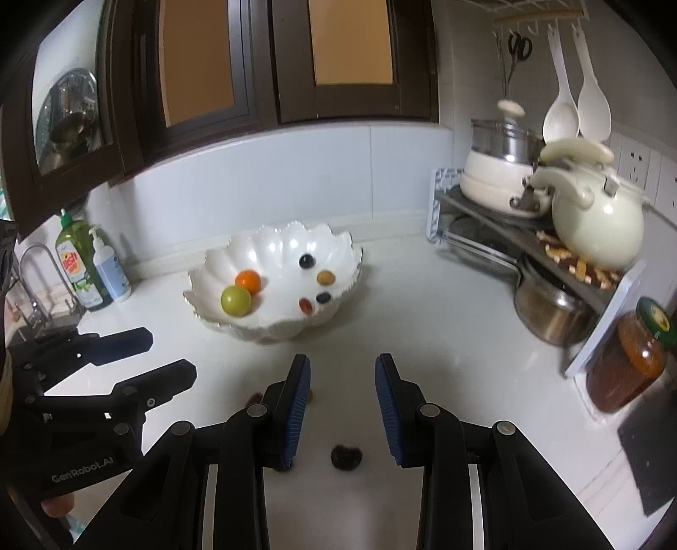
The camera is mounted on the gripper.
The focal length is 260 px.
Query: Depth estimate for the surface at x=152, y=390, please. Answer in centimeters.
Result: 9.9 centimeters
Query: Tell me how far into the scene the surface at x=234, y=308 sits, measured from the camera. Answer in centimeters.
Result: 35.9 centimeters
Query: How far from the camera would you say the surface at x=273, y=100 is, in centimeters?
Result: 41.8 centimeters
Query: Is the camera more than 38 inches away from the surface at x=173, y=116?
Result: no
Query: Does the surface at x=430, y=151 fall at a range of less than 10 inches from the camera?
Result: no
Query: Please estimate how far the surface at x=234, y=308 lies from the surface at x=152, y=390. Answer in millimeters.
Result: 269 millimeters
